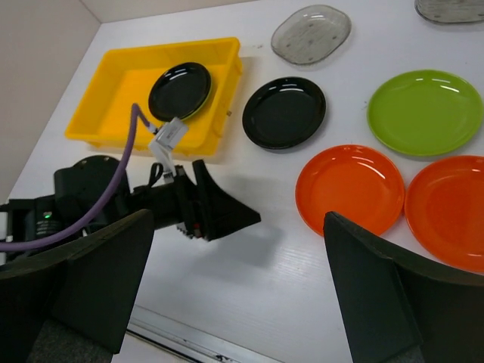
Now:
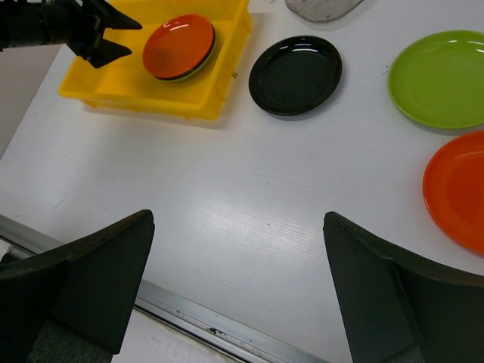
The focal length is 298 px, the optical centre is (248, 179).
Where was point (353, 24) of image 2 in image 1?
[333, 65]
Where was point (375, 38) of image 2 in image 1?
[353, 77]
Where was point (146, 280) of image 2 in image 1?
[152, 309]
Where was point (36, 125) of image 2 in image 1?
[41, 166]
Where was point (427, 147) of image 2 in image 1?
[406, 172]
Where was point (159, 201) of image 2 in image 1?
[162, 234]
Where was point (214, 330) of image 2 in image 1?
[220, 357]
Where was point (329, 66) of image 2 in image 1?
[314, 103]
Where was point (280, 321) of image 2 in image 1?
[283, 343]
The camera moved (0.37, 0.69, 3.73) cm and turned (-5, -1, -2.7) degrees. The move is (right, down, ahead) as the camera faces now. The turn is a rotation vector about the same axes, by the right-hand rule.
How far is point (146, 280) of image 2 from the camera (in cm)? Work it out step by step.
Match in image 1: (152, 309)
Lens distortion: small
Corrected for the turn = (152, 309) rotated by (5, 1, 2.7) degrees = (156, 274)
Disparity in x = 156 - 146 = 10 px
Pixels from centre = 156 - 248 = -92 px
Depth = (focal length × move right - pixels from centre × move ahead) / disparity = (298 × 0.37 - (-92) × 3.73) / 10 = (110.26 - (-343.16)) / 10 = 453.42 / 10 = 45.3 cm
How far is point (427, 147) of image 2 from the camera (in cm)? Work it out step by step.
Match in image 1: (406, 172)
Lens distortion: small
Corrected for the turn = (406, 172) rotated by (5, 1, 2.7) degrees = (414, 153)
Disparity in x = 414 - 427 = -13 px
Pixels from centre = 414 - 248 = 166 px
Depth = (focal length × move right - pixels from centre × move ahead) / disparity = (298 × 0.37 - 166 × 3.73) / (-13) = (110.26 - 619.18) / (-13) = -508.92 / (-13) = 39.1 cm
